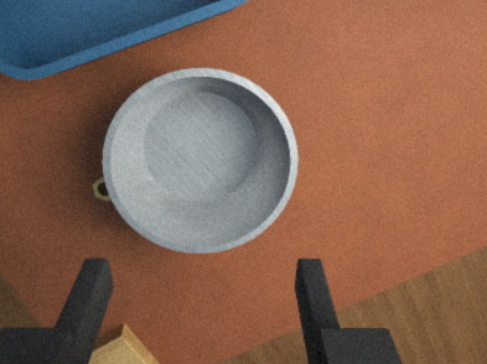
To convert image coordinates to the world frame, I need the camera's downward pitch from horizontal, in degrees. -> Approximately 68°
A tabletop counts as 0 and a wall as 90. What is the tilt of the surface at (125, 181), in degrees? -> Approximately 74°
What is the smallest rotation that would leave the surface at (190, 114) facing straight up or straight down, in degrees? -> Approximately 0°
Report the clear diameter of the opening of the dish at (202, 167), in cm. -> Approximately 8.7 centimeters
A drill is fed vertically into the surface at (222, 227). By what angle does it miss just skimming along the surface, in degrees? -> Approximately 16°
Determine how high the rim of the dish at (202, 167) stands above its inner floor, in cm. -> Approximately 3.3 centimeters
